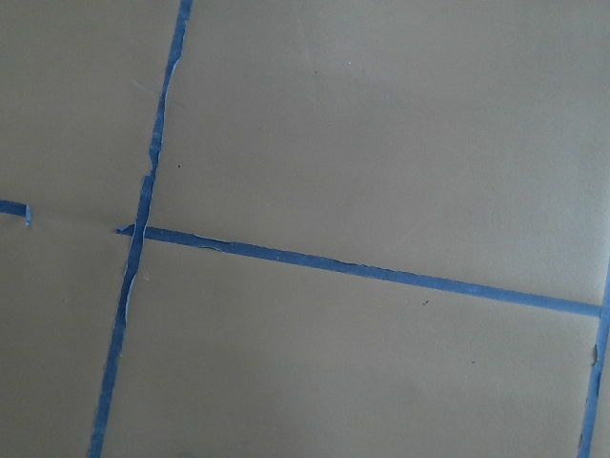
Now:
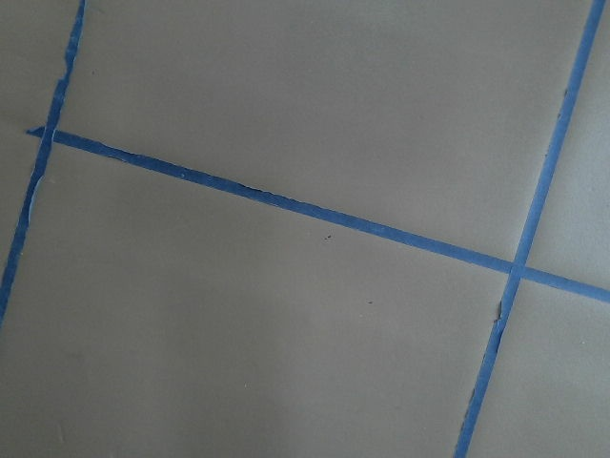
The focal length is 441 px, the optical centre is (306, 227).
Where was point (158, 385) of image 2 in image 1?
out of view
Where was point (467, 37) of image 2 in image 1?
[533, 98]
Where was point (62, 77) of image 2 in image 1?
[148, 173]
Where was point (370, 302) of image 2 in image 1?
[473, 362]
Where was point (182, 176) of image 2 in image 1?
[277, 258]
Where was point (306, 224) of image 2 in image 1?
[403, 292]
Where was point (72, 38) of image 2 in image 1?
[155, 134]
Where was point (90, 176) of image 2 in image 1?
[184, 269]
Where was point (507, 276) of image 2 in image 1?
[598, 319]
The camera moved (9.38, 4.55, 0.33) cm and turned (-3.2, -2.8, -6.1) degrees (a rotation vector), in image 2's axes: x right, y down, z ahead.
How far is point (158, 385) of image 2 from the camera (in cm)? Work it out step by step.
Match in image 1: out of view, so can't triangulate
Estimated depth ≈ 36.7 cm
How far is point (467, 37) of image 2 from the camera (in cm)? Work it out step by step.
Match in image 1: (533, 98)
Lens distortion: small
Without the rotation = (533, 98) rotated by (3.2, 2.8, 6.1) degrees = (580, 94)
Parallax in x = 580 - 467 = 113 px
Pixels from centre = 580 - 306 = 274 px
Depth = (focal length * move right - pixels from centre * move ahead) / parallax = (441 * 9.38 - 274 * 0.33) / 113 = (4136.58 - 90.42) / 113 = 4046.16 / 113 = 35.8 cm
